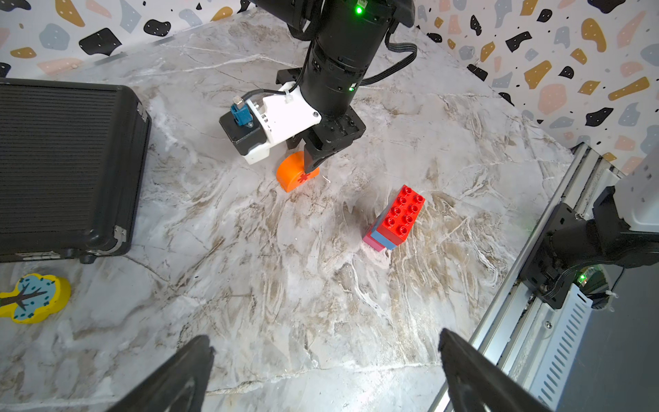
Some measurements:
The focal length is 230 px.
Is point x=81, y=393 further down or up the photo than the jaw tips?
down

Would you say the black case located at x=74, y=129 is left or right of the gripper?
left

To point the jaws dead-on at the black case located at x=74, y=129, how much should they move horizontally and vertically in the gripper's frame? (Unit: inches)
left: 11.8 / up: 1.9

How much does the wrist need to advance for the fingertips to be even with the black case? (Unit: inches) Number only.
8.9

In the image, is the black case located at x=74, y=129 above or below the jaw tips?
above

